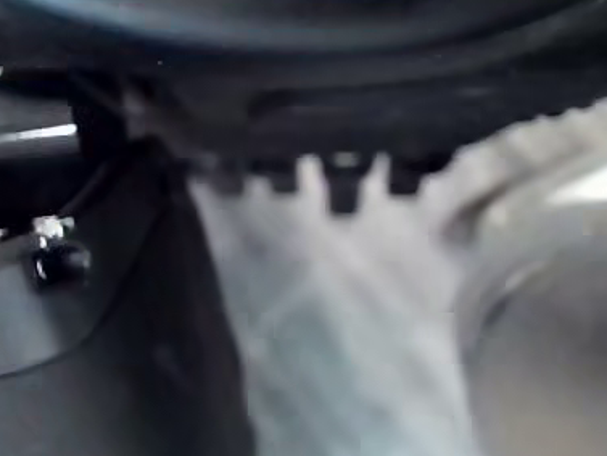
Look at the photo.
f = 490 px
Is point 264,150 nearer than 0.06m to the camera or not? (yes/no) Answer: no
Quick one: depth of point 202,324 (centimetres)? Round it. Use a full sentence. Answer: The distance from the camera to point 202,324 is 7cm.
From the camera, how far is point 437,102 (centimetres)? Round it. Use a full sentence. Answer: Relative to the camera, point 437,102 sits at a depth of 7cm.
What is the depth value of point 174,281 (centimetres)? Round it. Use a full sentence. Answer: Point 174,281 sits 6cm from the camera.
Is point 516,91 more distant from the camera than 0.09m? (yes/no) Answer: no
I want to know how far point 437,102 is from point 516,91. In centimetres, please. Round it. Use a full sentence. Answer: As the crow flies, point 437,102 to point 516,91 is 1cm.
